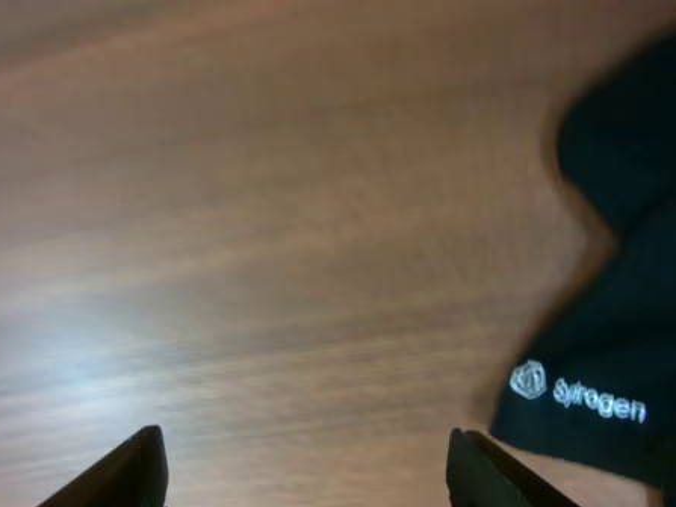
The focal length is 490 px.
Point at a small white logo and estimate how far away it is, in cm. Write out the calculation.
Location: (528, 379)
Endpoints: (527, 360), (527, 398)
Size in pixels = 398 - 360 = 38 px
Real size ≈ 1.8 cm
Distance from the camera = focal length · real size / size in pixels = 490 · 1.8 / 38 = 23.2 cm
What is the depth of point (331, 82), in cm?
29.5
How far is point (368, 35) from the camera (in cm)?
29.6
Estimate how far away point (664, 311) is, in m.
0.241
